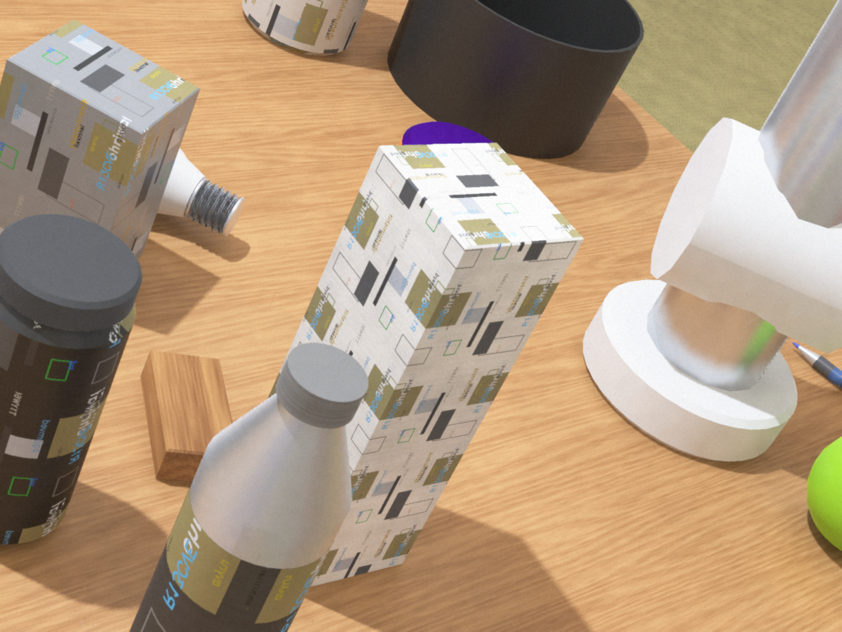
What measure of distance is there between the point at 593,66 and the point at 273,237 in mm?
294

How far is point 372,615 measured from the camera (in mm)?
694

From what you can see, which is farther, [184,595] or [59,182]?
[59,182]

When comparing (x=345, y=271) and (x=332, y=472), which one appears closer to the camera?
(x=332, y=472)

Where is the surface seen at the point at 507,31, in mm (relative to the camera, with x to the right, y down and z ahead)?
(59, -195, 1034)

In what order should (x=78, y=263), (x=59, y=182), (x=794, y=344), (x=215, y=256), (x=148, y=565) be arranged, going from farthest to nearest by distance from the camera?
(x=794, y=344), (x=215, y=256), (x=59, y=182), (x=148, y=565), (x=78, y=263)

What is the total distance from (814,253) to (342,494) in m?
0.38

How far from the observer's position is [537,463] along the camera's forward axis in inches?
32.57

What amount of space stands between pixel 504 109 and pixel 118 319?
537 millimetres

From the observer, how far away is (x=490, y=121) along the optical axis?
1074 millimetres

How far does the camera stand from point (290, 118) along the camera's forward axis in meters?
1.01

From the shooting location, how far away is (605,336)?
2.944 feet

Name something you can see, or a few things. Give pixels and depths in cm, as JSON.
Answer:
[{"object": "box", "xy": [429, 325], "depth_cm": 59.5}]

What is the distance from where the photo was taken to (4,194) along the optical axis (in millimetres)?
763

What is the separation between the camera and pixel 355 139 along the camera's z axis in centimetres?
102.3

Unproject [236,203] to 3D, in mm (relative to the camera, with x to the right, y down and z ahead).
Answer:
(-104, -63, 846)

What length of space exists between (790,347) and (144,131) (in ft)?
1.67

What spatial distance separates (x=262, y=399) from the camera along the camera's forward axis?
0.78 meters
